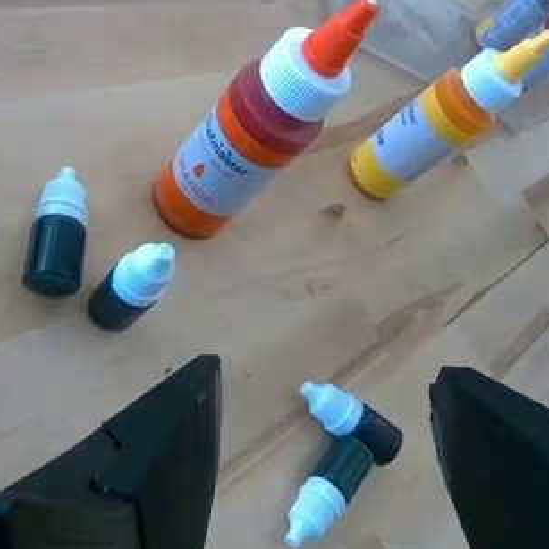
Answer true or false: the orange-capped bottle near <261, 126> would be the shorter one if set beside the small food coloring bottle near <54, 256>.
false
Split the photo with one vertical cut so the small food coloring bottle near <54, 256> and the orange-capped bottle near <261, 126> land in different parts: is the small food coloring bottle near <54, 256> in the right or left part?
left
Horizontally in the camera view, the space between the orange-capped bottle near <261, 126> and the small food coloring bottle near <54, 256> lies on which side of the small food coloring bottle near <54, 256>, right or left?
right
If a lid made to fit the small food coloring bottle near <54, 256> were put over the orange-capped bottle near <261, 126>, would it be too small?
yes
